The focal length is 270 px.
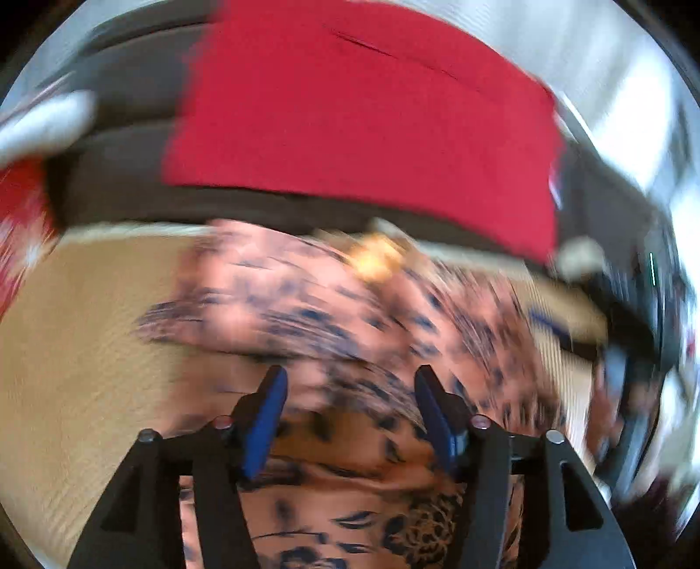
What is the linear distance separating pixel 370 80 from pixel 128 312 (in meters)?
0.479

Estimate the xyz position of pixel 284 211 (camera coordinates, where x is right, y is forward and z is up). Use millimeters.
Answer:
(-98, 385, 136)

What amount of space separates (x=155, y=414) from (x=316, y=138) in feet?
1.305

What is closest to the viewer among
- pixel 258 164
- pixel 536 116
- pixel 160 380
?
pixel 160 380

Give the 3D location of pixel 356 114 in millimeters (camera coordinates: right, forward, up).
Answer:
(12, 346, 292)

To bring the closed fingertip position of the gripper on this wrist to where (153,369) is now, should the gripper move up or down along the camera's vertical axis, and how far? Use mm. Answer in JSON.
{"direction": "down", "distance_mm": 28}

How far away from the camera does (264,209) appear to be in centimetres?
37.6

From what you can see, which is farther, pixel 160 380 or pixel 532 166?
pixel 532 166

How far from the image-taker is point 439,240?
1.477 feet

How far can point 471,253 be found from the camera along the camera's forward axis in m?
0.475

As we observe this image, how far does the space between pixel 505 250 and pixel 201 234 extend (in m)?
0.564

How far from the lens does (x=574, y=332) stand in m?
0.442

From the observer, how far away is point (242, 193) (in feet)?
1.156

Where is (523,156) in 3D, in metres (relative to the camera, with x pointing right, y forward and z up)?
(0.388, 0.435, 0.320)

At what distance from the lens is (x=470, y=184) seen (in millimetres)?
421

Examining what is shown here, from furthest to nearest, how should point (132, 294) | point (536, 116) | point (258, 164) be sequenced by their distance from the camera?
point (536, 116), point (258, 164), point (132, 294)

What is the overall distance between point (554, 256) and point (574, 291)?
16.5 centimetres

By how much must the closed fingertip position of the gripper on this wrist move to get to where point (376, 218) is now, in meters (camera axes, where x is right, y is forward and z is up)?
(0.046, 0.284, 0.167)

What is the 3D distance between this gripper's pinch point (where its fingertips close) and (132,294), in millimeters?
270

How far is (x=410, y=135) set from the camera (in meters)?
0.374

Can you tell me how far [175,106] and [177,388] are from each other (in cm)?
41.6

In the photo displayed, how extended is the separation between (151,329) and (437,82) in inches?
22.84

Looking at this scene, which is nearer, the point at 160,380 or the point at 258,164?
the point at 160,380

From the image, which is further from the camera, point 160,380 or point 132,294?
point 132,294

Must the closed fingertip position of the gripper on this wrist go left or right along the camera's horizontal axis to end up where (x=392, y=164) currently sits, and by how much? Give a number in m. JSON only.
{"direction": "right", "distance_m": 0.070}

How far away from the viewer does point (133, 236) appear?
298mm

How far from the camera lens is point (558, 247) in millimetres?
561
